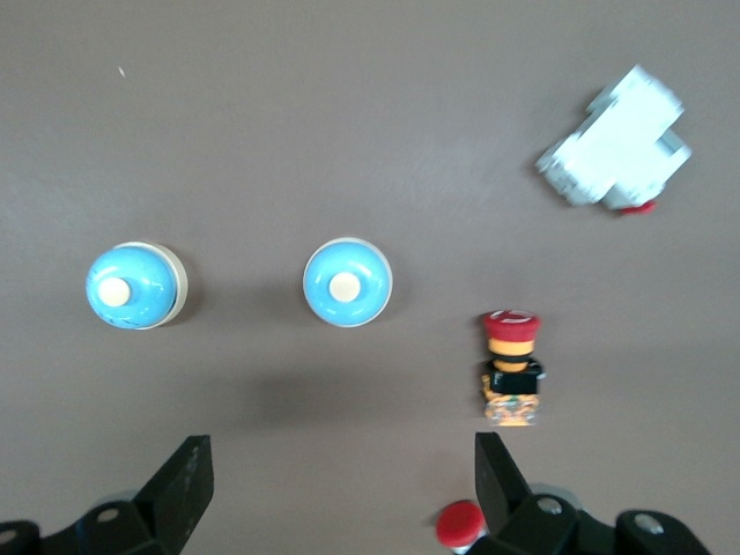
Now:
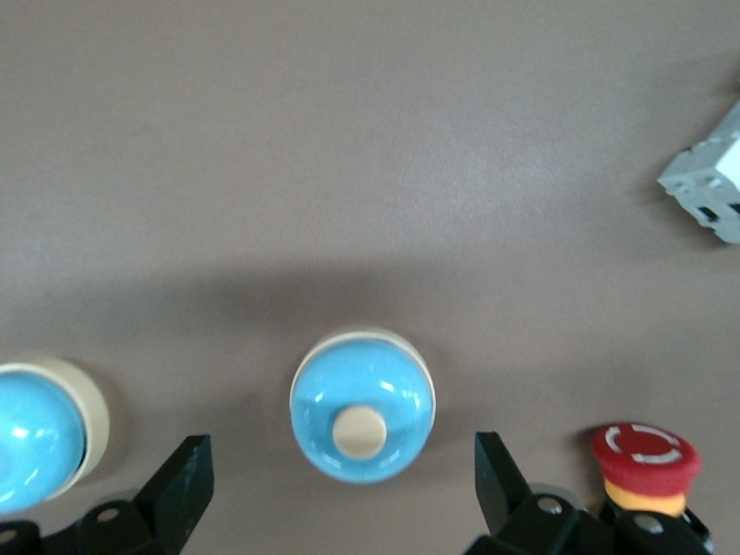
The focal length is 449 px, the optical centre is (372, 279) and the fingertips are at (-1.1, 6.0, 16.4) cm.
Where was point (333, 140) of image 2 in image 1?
[342, 121]
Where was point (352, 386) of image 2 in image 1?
[343, 264]
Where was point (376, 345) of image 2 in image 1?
[359, 246]
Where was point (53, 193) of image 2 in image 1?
[167, 140]
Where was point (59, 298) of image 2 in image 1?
[164, 206]
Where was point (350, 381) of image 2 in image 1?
[342, 261]
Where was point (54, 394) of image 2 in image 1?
[162, 262]
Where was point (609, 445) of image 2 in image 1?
[493, 316]
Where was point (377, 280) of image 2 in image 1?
[362, 209]
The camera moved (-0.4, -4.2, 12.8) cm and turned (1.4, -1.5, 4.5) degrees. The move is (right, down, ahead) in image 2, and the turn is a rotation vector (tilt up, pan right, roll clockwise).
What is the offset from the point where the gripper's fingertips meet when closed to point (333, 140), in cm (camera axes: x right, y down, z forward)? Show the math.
Match in image 1: (342, 121)
Lens distortion: small
Without the rotation = (342, 121) rotated by (-1.4, 1.5, -4.5) degrees = (342, 136)
Disparity in x = 342 - 333 = 9 px, too small to triangulate
Depth by eye ≈ 19.4 cm
Right of the camera = (x - centre x) * depth / focal length = (333 - 372) * 19.4 / 449 = -1.7 cm
Down from the camera = (y - centre y) * depth / focal length = (140 - 279) * 19.4 / 449 = -6.0 cm
Offset = (right, down, depth) - fingertips = (-1.7, -6.0, 19.4) - (-1.1, 6.0, 16.4) = (-0.6, -12.0, 3.0) cm
Between the fingers? no
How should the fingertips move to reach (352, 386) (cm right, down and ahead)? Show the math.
Match in image 1: (343, 264)
Lens distortion: small
Without the rotation = (343, 264) rotated by (-1.4, 1.5, -4.5) degrees = (354, 277)
Disparity in y = 277 - 386 = -109 px
Pixels from centre = 277 - 279 = -2 px
Depth = (focal length * move down - pixels from centre * move ahead) / disparity = (449 * (-4.2) - (-2) * 12.8) / (-109) = (-1885.8 - (-25.6)) / (-109) = -1860.2 / (-109) = 17.1 cm
Right of the camera = (x - centre x) * depth / focal length = (352 - 372) * 17.1 / 449 = -0.8 cm
Down from the camera = (y - centre y) * depth / focal length = (386 - 279) * 17.1 / 449 = 4.1 cm
Offset = (right, down, depth) - fingertips = (-0.8, 4.1, 17.1) - (-1.1, 6.0, 16.4) = (0.3, -1.9, 0.7) cm
Between the fingers? maybe
